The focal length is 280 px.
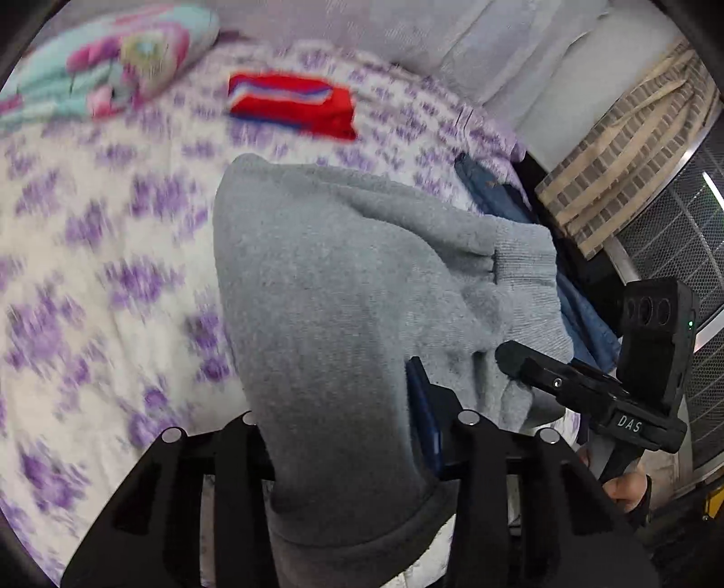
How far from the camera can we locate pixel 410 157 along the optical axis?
50.5 centimetres

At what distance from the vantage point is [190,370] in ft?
0.498

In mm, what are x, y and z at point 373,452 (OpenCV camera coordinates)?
(4, 43, 68)

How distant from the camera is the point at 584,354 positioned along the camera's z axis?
1.336ft

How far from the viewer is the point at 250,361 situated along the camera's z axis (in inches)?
2.91

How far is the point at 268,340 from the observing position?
7.6 cm

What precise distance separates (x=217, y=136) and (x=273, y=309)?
32.4 centimetres

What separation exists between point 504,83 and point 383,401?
3.401ft

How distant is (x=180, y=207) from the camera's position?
204 mm

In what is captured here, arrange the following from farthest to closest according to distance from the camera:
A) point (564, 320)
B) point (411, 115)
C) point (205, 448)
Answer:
point (411, 115) → point (564, 320) → point (205, 448)

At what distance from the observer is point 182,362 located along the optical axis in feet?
0.496

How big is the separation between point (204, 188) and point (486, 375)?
28.3 cm

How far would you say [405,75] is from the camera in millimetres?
552

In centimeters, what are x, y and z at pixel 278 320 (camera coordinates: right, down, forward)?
(-2.4, 0.7, 7.9)

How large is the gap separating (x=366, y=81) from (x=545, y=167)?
74.1 centimetres

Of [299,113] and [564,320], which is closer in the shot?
[299,113]

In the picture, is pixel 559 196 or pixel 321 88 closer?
pixel 321 88

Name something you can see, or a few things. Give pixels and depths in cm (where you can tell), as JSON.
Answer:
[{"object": "folded grey pants", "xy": [335, 289]}, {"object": "checked curtain", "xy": [624, 149]}, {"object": "bedspread", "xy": [91, 225]}, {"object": "folded red garment", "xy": [294, 104], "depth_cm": 35.0}]
